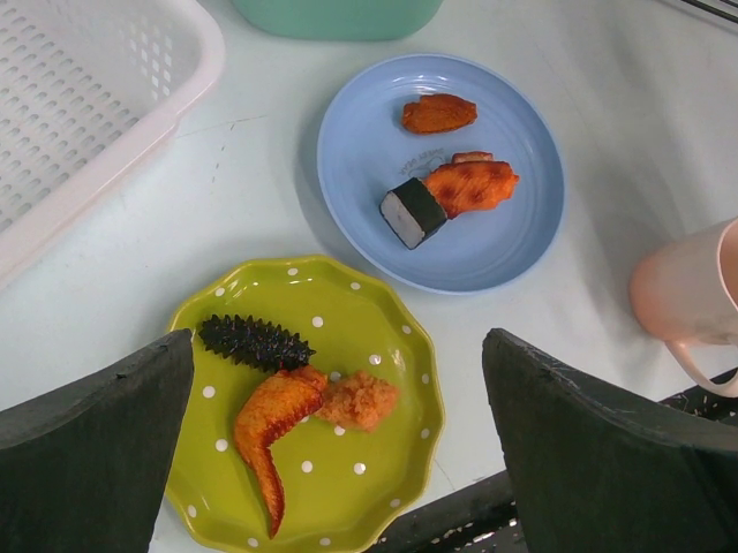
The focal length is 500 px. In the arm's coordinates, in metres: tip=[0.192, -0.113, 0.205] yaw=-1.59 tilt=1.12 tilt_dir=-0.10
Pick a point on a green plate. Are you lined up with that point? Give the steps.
Green plate: pixel (303, 293)
Going straight down, the gripper lands at: (295, 372)
Error right in the image ≈ 0.008 m
Error up in the image ≈ 0.056 m
Image right, in the arm's axes = (cos(yaw), sin(yaw)) = (cos(-1.59), sin(-1.59)) = (-0.019, -1.000)
Image up, in the arm's axes = (-sin(yaw), cos(yaw)) = (1.000, -0.019)
Move = error right · image right + error up · image up = 0.008 · (-0.019, -1.000) + 0.056 · (1.000, -0.019) = (0.056, -0.009) m
New position = tip + move = (0.192, -0.113) + (0.056, -0.009) = (0.248, -0.122) m
Length of the move = √(0.056² + (-0.009)²) = 0.057 m
Lined up (within 0.02 m)? 0.057 ≥ 0.02, so no
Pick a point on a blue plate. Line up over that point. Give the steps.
Blue plate: pixel (490, 244)
Going straight down, the gripper lands at: (295, 372)
Error right in the image ≈ 0.154 m
Error up in the image ≈ 0.101 m
Image right, in the arm's axes = (cos(yaw), sin(yaw)) = (cos(-1.59), sin(-1.59)) = (-0.019, -1.000)
Image up, in the arm's axes = (-sin(yaw), cos(yaw)) = (1.000, -0.019)
Move = error right · image right + error up · image up = 0.154 · (-0.019, -1.000) + 0.101 · (1.000, -0.019) = (0.098, -0.156) m
New position = tip + move = (0.192, -0.113) + (0.098, -0.156) = (0.290, -0.269) m
Length of the move = √(0.098² + (-0.156)²) = 0.184 m
Lined up before moving (within 0.02 m)? 0.184 ≥ 0.02, so no
